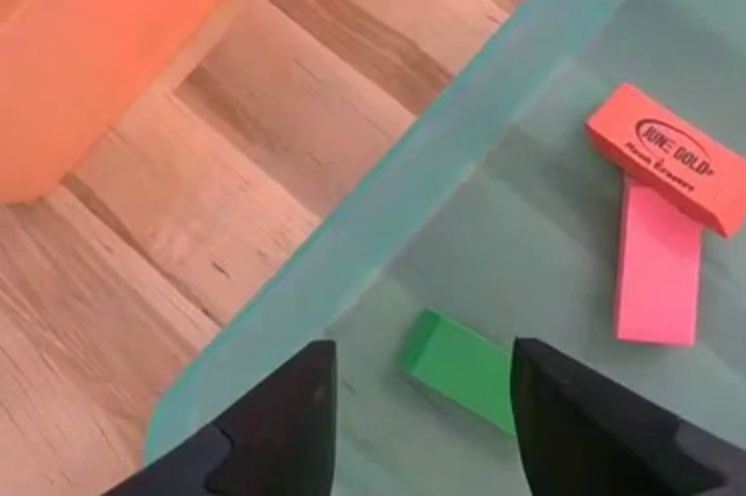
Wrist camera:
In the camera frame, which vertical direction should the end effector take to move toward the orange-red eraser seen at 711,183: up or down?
Up
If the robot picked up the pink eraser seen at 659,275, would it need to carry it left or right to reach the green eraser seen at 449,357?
Left
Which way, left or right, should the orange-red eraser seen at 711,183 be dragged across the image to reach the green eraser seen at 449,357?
Left
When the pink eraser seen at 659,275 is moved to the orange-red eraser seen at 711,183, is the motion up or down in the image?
Up
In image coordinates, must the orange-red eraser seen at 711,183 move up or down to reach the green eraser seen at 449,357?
Down
